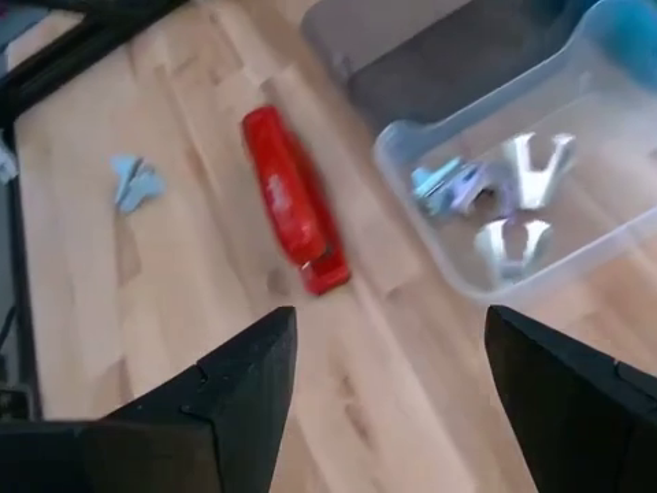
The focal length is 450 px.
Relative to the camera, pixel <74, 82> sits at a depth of 61.5 cm.
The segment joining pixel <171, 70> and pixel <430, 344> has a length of 45.4 cm.
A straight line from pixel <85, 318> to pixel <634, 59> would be 52.3 cm long.
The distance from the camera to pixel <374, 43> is 44.4 cm.
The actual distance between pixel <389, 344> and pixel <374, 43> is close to 30.3 cm.
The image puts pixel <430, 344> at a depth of 31.2 cm.
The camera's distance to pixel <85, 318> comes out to 44.1 cm.
